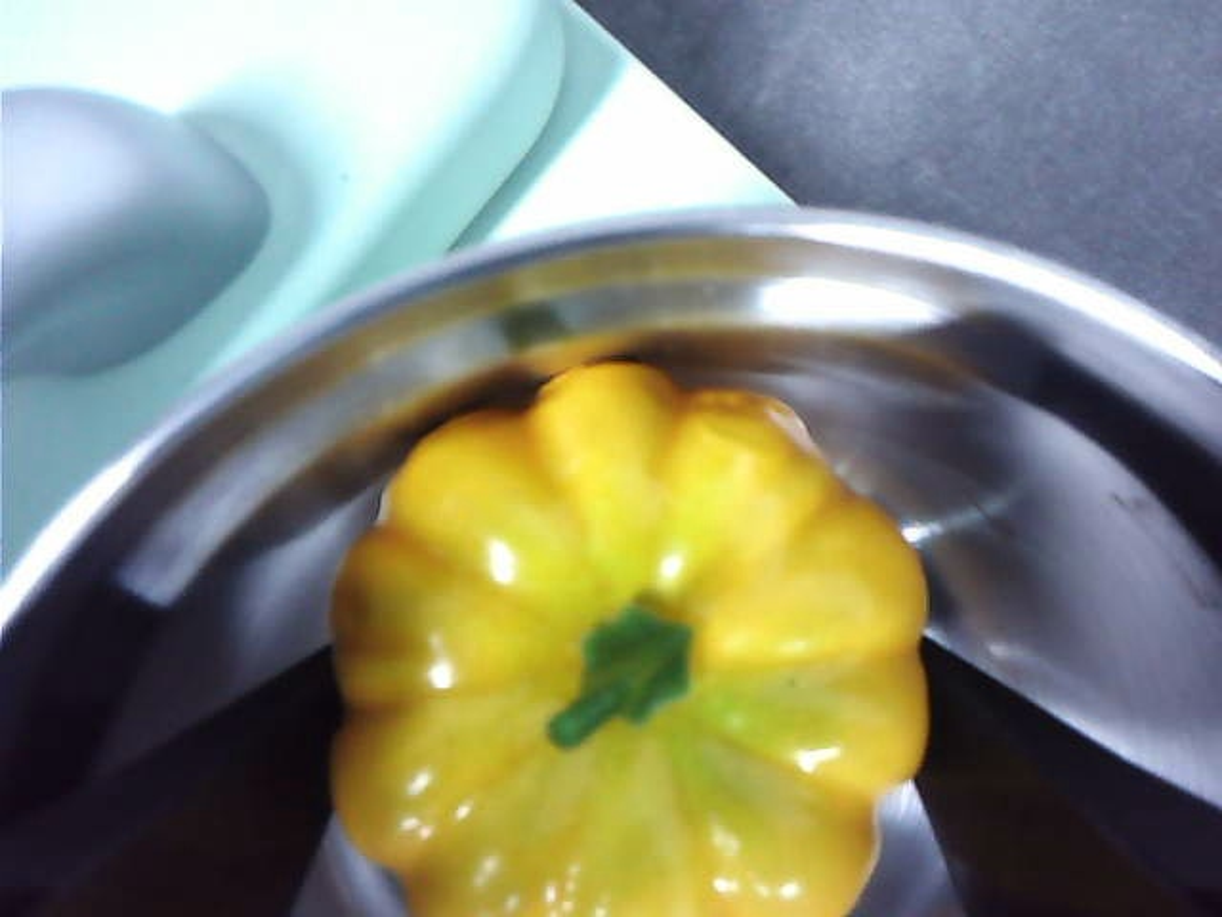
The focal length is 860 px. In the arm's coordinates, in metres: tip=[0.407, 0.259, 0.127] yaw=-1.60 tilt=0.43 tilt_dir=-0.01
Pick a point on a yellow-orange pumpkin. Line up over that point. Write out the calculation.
Yellow-orange pumpkin: pixel (629, 648)
Spot straight below the gripper: (633, 662)
Offset right in the image: about -0.001 m
Offset up in the image: about 0.007 m
Image right, in the arm's axes = (cos(yaw), sin(yaw)) = (cos(-1.60), sin(-1.60)) = (-0.029, -1.000)
Image up, in the arm's axes = (-sin(yaw), cos(yaw)) = (1.000, -0.029)
Move = offset right * image right + offset up * image up = -0.001 * (-0.029, -1.000) + 0.007 * (1.000, -0.029) = (0.007, 0.001) m
Goal = tip + move = (0.407, 0.259) + (0.007, 0.001) = (0.414, 0.260) m
Distance to move = sqrt(0.007^2 + 0.001^2) = 0.007 m
Lined up before the move (within 0.02 m)? 0.007 < 0.02, so yes
